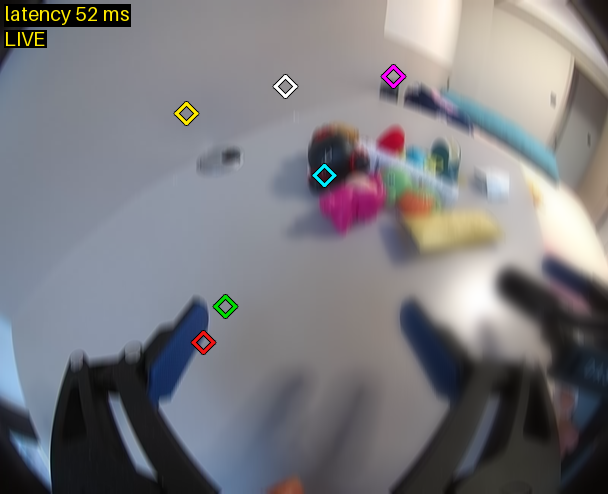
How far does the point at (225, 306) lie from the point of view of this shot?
6 inches
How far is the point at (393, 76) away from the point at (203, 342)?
37 inches
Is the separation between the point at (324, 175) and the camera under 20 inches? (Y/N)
Y
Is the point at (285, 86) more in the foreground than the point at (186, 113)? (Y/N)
N
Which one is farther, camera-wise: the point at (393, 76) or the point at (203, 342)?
the point at (393, 76)
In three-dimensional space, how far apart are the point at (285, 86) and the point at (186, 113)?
7 inches
